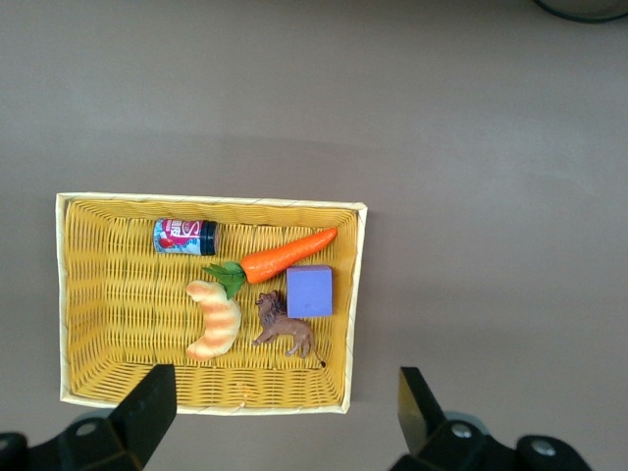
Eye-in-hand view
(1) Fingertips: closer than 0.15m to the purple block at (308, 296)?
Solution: no
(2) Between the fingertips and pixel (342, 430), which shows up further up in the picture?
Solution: the fingertips
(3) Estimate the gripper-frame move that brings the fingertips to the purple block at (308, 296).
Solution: right: 0.004m, down: 0.059m and forward: 0.335m
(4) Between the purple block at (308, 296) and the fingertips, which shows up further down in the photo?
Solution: the fingertips
